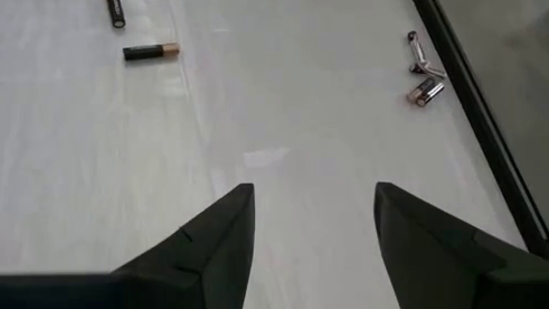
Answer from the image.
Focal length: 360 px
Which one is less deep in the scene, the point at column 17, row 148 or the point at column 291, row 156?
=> The closer one is the point at column 17, row 148.
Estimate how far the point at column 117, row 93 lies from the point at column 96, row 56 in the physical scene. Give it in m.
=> I'd say 0.036 m.
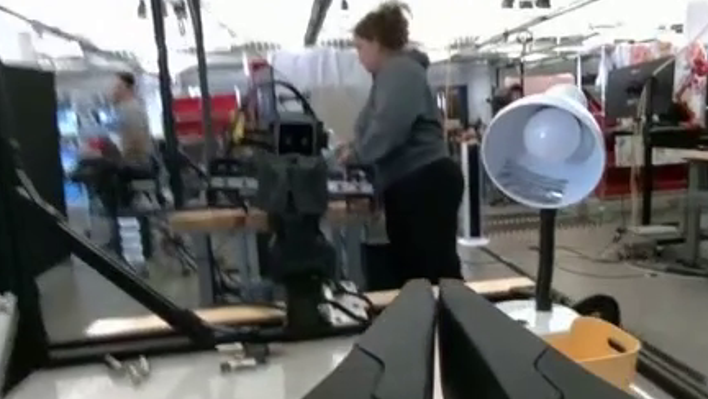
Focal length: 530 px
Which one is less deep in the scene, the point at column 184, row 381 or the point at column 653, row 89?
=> The closer one is the point at column 184, row 381.
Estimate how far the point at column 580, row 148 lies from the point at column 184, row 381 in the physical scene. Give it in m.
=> I'd say 0.547 m.
